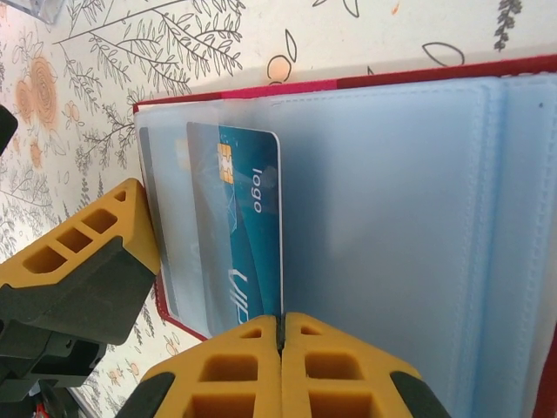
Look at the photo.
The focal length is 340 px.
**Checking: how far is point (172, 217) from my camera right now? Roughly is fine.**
0.13 m

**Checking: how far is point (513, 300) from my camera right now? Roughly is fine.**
0.07 m

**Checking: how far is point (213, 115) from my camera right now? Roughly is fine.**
0.11 m

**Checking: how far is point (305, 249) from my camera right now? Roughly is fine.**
0.10 m

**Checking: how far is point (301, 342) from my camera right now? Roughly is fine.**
0.07 m

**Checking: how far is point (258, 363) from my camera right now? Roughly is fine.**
0.07 m

